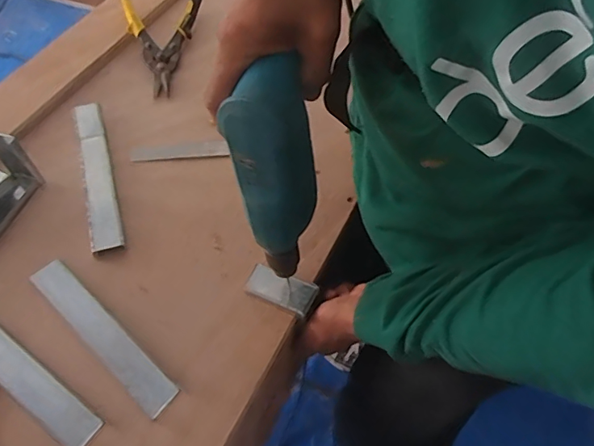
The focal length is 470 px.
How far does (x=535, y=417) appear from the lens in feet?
3.430

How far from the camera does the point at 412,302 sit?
40.7 cm

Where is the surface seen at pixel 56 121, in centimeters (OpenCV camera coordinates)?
(-35.8, -15.1, 70.0)

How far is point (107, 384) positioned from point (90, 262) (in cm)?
14.7

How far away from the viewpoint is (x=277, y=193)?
35.8 centimetres

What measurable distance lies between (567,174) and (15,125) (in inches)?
26.80

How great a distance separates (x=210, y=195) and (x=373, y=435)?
39.0 cm

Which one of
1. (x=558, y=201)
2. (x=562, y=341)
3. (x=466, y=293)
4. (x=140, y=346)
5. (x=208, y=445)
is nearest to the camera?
(x=562, y=341)

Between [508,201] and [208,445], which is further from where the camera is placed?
[208,445]

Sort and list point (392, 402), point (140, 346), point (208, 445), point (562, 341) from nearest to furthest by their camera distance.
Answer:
point (562, 341) < point (208, 445) < point (140, 346) < point (392, 402)

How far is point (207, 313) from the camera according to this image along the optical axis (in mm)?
524

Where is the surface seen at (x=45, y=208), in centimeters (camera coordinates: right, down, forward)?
(-32.4, -1.9, 60.7)

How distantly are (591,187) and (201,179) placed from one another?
455 mm

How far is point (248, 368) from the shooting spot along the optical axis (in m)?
0.481

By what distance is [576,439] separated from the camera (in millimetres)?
1017

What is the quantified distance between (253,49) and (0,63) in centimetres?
199.4

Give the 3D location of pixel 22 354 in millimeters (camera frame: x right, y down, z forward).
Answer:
(-286, 137, 490)

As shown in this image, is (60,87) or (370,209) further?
(60,87)

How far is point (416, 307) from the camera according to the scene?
1.315 feet

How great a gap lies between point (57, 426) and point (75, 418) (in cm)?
1.6

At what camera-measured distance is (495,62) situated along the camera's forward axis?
23.3cm

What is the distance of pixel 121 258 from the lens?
0.552 metres

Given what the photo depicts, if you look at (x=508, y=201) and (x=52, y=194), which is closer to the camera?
(x=508, y=201)
